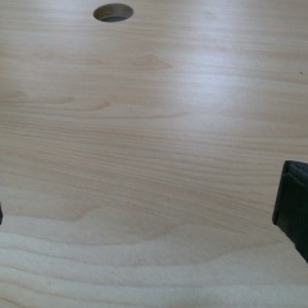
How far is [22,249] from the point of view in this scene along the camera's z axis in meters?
0.154

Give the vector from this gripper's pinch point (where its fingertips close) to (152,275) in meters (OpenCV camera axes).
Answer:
(0.006, 0.059, 0.040)

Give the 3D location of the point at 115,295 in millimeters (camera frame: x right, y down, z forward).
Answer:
(-20, 74, 144)

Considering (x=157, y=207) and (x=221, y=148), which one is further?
(x=221, y=148)

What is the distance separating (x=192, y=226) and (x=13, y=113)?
169 mm

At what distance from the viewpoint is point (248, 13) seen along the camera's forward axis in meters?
0.337

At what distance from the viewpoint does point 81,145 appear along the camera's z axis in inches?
8.07

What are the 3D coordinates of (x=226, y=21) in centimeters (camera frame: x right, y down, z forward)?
(8.0, -14.9, 32.6)

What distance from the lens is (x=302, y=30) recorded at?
12.46 inches

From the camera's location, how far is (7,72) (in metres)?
0.257

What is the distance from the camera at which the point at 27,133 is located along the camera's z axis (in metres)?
0.209

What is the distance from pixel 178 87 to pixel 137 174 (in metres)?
0.098

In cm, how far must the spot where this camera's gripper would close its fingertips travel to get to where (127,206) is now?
7.0

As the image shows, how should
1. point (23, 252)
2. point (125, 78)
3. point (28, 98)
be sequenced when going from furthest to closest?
point (125, 78)
point (28, 98)
point (23, 252)

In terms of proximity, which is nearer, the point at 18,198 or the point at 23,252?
the point at 23,252

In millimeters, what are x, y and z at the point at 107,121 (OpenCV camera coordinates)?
(-38, -26, 222)

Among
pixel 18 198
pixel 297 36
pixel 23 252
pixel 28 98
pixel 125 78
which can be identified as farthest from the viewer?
pixel 297 36

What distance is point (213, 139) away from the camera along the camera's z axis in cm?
21.5

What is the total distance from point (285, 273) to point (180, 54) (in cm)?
20.9

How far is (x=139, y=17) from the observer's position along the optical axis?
32.9 centimetres

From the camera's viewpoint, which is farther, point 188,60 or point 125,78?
point 188,60

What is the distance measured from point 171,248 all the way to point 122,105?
0.406 ft

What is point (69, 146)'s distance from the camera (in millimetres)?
203

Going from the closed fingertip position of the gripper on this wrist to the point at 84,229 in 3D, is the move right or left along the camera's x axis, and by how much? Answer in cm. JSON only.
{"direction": "left", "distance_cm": 3.5}

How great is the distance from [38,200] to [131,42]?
0.647 ft

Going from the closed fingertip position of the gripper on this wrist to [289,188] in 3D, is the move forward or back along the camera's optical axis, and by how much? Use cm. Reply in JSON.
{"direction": "back", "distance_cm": 2.6}

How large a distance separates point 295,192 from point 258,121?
155mm
